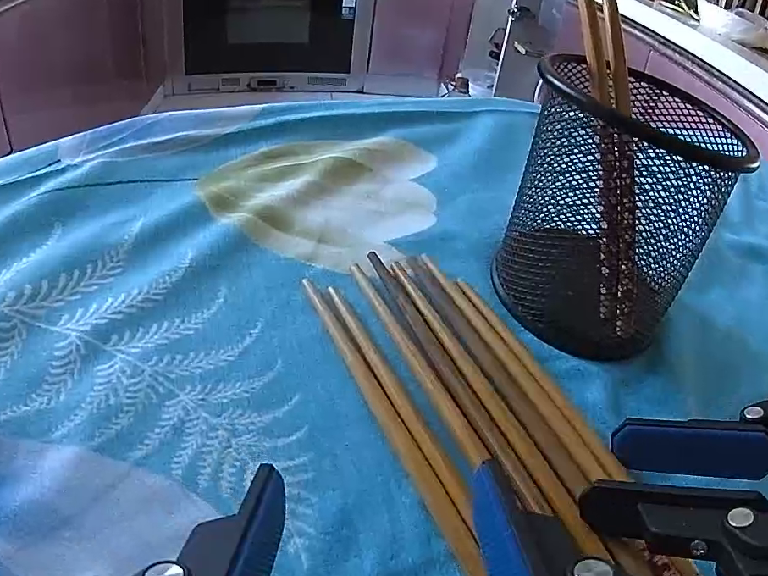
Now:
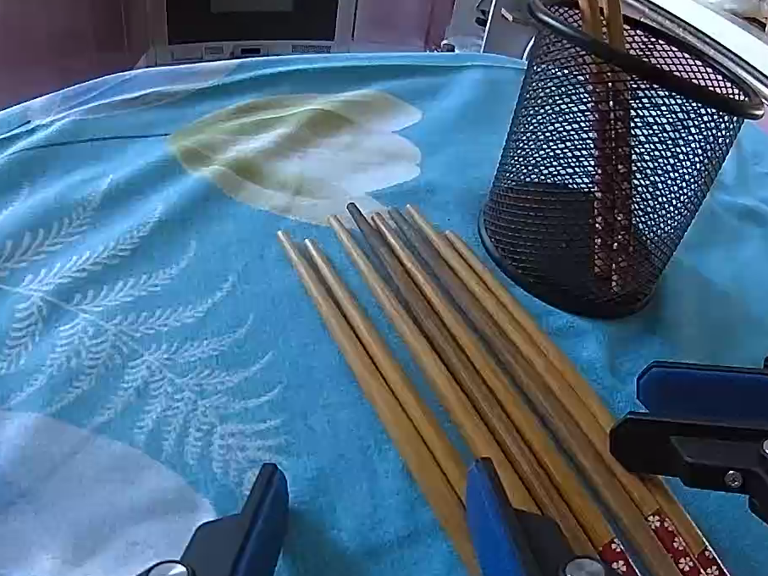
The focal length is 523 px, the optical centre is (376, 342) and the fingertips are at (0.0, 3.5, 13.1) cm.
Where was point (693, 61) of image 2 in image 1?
[696, 112]
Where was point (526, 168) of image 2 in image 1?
[536, 215]
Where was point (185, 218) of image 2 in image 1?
[214, 264]
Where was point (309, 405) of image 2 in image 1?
[334, 444]
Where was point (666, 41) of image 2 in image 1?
[670, 92]
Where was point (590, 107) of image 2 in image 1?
[598, 157]
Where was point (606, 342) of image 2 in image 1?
[610, 384]
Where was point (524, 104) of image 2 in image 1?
[535, 156]
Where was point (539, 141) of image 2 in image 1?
[549, 191]
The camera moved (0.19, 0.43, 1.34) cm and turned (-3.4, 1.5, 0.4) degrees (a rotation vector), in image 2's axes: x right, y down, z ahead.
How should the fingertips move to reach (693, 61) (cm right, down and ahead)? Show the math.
In image 1: (696, 112)
Lens distortion: too large to triangulate
Depth by eye ≈ 15.8 cm
Right of the camera ≈ 12.7 cm
Down from the camera ≈ -11.3 cm
From the fingertips = (right, down, depth) − fingertips = (12.7, -11.3, 15.8) − (0.0, 3.5, 13.1) = (12.7, -14.8, 2.7) cm
Between the fingers? no
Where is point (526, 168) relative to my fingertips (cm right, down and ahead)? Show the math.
In image 1: (536, 215)
Lens distortion: too large to triangulate
Depth by eye ≈ 17.0 cm
Right of the camera ≈ 5.2 cm
Down from the camera ≈ -6.1 cm
From the fingertips = (right, down, depth) − fingertips = (5.2, -6.1, 17.0) − (0.0, 3.5, 13.1) = (5.2, -9.6, 3.9) cm
Between the fingers? no
